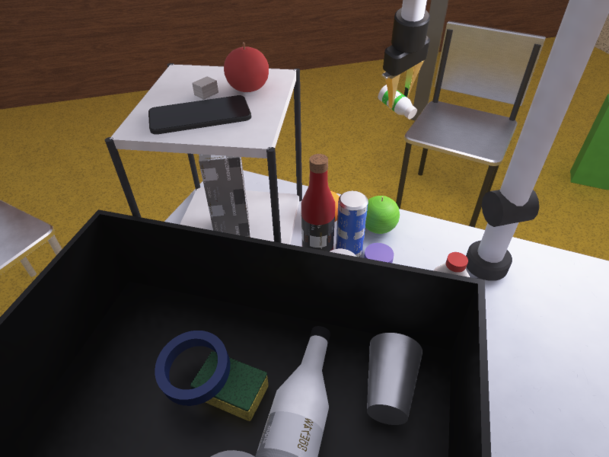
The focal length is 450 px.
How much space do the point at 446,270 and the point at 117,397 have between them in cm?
53.0

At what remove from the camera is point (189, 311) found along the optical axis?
777 mm

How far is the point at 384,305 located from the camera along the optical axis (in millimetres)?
684

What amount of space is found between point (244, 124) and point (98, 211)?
28.1 cm

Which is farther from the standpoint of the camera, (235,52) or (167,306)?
(167,306)

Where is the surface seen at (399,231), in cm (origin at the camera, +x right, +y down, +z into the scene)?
(19.6, 0.6, 92.3)

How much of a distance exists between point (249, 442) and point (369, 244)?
43.7 cm

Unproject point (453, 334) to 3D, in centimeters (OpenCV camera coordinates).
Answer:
(23.0, 16.4, 68.8)

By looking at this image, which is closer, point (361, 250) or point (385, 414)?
point (385, 414)

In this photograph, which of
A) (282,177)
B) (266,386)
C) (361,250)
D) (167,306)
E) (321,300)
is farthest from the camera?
(282,177)

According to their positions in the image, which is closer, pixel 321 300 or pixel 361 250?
pixel 321 300

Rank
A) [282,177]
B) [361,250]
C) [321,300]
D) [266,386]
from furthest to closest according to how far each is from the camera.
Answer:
1. [282,177]
2. [361,250]
3. [321,300]
4. [266,386]

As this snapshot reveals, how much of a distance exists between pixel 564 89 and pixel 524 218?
0.226 meters

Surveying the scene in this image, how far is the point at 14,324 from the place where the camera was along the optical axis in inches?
23.00

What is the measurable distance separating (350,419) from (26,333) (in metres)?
0.464

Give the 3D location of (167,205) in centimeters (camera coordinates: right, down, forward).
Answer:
(-75.0, -12.7, 242.9)

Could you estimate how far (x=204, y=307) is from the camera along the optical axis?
2.570 ft

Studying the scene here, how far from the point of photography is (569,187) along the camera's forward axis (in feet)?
8.205

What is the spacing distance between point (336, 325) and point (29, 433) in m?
0.475

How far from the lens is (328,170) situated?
8.685ft

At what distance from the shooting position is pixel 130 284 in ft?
2.700

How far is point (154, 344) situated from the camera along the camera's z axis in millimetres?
730

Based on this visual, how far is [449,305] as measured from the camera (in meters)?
0.646
